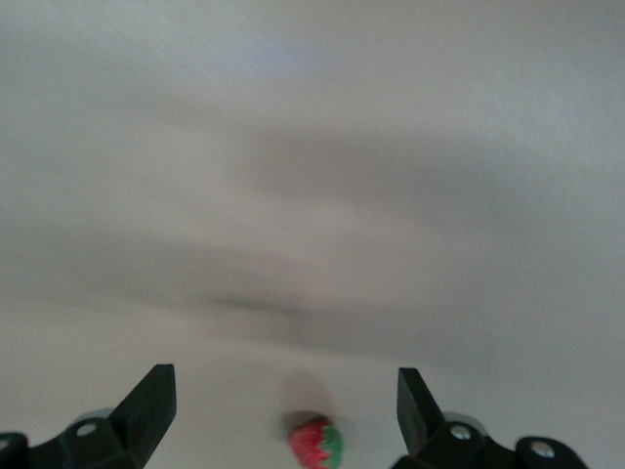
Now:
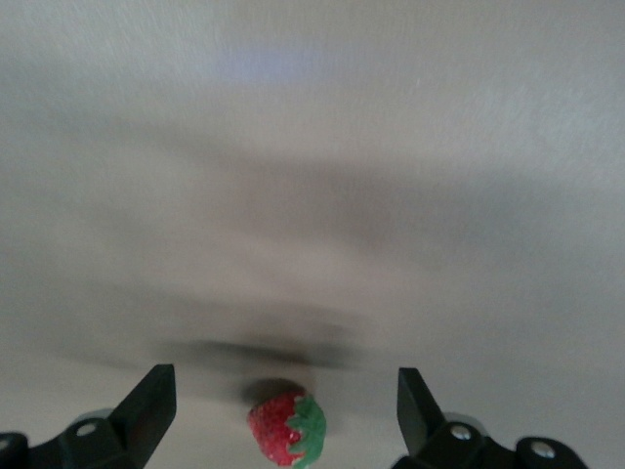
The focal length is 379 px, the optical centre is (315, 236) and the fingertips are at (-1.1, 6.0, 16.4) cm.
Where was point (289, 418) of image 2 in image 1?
[319, 443]
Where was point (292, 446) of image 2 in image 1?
[322, 461]
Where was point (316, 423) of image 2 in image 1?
[337, 445]
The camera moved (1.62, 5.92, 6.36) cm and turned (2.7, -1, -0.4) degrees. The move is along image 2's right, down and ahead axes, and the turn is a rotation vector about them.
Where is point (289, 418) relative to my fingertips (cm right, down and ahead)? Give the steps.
Same point in image 1: (319, 443)
Lens distortion: small
Corrected for the turn = (319, 443) rotated by (-2.7, 1, 0.4) degrees = (324, 467)
Shift in y = 467 - 418 = 49 px
Pixels from centre = 467 - 236 = 231 px
Depth = (focal length * move down - pixels from centre * move ahead) / shift = (379 * 5.92 - 231 * 6.36) / 49 = (2243.68 - 1469.16) / 49 = 774.52 / 49 = 15.8 cm
Right of the camera = (x - centre x) * depth / focal length = (289 - 315) * 15.8 / 379 = -1.1 cm
Down from the camera = (y - centre y) * depth / focal length = (418 - 236) * 15.8 / 379 = 7.6 cm
From the fingertips = (right, down, depth) - fingertips = (-1.1, 7.6, 15.8) - (-1.1, 6.0, 16.4) = (0.0, 1.6, -0.6) cm
If I closed now, would that point be between the fingertips? maybe
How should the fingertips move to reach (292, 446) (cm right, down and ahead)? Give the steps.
Same point in image 1: (322, 461)
Lens distortion: small
Corrected for the turn = (322, 461) rotated by (-2.7, 1, 0.4) degrees = (327, 486)
Shift in y = 486 - 446 = 40 px
Pixels from centre = 486 - 236 = 250 px
Depth = (focal length * move down - pixels from centre * move ahead) / shift = (379 * 5.92 - 250 * 6.36) / 40 = (2243.68 - 1590) / 40 = 653.68 / 40 = 16.3 cm
Right of the camera = (x - centre x) * depth / focal length = (292 - 315) * 16.3 / 379 = -1.0 cm
Down from the camera = (y - centre y) * depth / focal length = (446 - 236) * 16.3 / 379 = 9.0 cm
From the fingertips = (right, down, depth) - fingertips = (-1.0, 9.0, 16.3) - (-1.1, 6.0, 16.4) = (0.1, 3.0, -0.1) cm
If I closed now, would that point be between the fingertips? no
